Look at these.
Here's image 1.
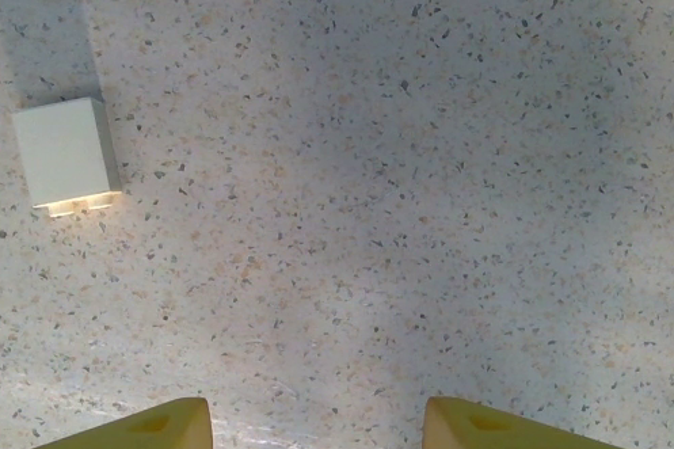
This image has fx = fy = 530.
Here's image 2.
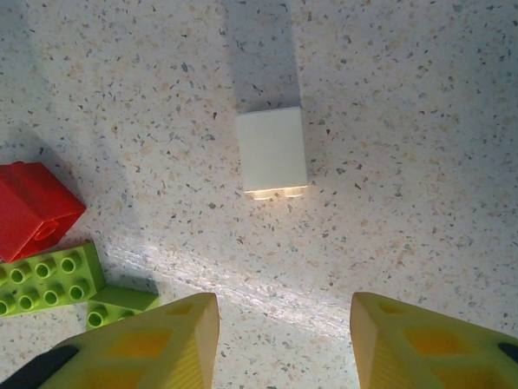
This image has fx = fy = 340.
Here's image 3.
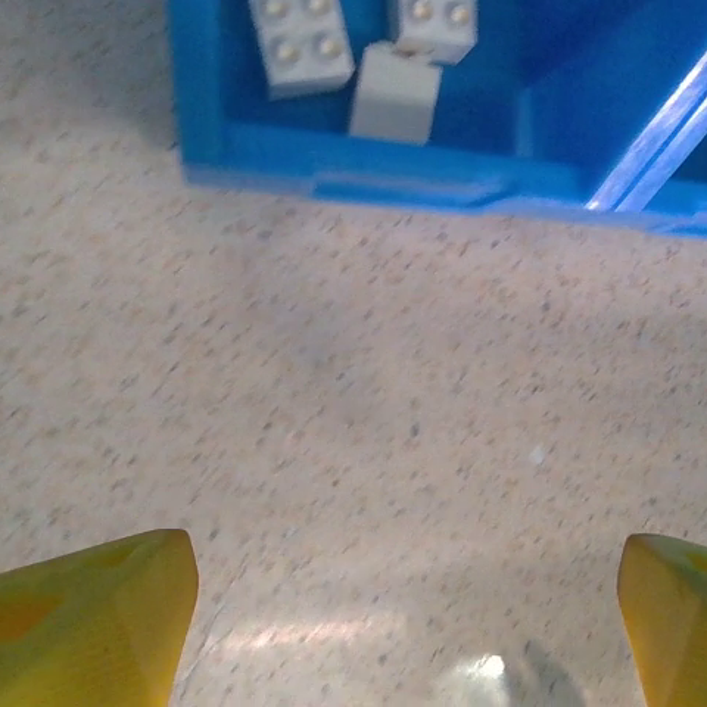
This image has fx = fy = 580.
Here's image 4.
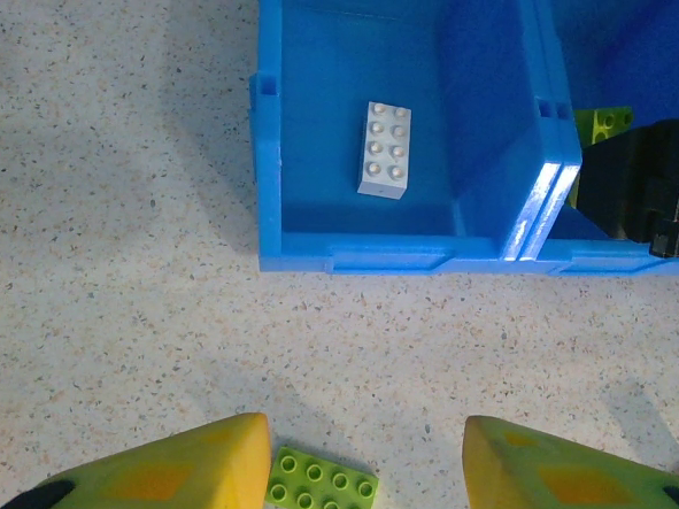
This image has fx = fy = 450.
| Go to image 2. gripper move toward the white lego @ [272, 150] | 0.2 in left / 0.6 in up / 3.3 in forward |
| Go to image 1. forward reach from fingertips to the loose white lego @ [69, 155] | 5.1 in |
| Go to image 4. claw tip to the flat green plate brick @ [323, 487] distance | 7.5 in |
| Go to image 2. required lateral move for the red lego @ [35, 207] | left |
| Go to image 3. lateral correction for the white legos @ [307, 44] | left |
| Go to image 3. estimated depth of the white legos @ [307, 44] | 8.3 in |
